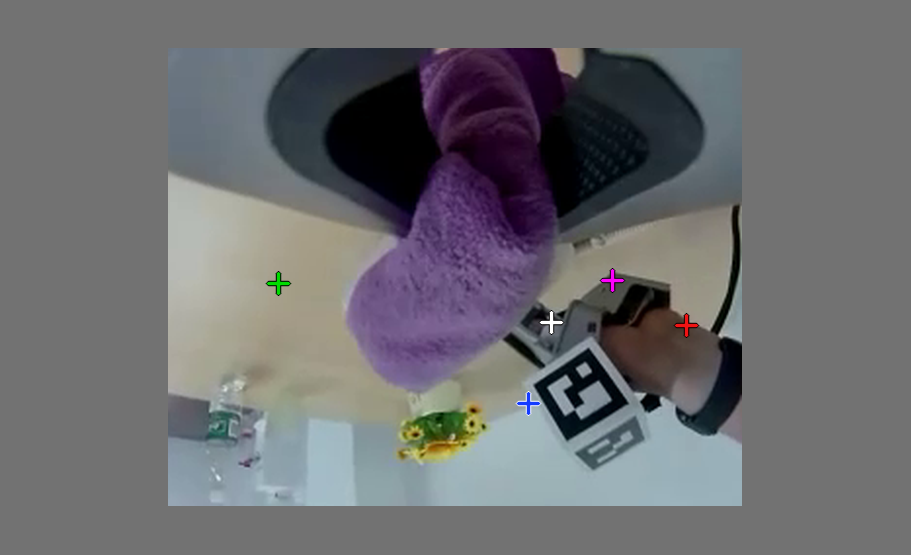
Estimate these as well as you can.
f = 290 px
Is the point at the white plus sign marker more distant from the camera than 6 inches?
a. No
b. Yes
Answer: b
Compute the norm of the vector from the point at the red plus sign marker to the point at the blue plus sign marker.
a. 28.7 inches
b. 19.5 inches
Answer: a
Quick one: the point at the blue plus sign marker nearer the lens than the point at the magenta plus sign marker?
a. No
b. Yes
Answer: a
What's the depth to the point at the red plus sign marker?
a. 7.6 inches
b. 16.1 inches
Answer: a
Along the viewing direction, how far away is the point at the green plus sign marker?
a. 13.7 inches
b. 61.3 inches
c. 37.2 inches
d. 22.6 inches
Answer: a
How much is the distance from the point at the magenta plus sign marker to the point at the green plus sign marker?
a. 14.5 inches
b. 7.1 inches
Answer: a
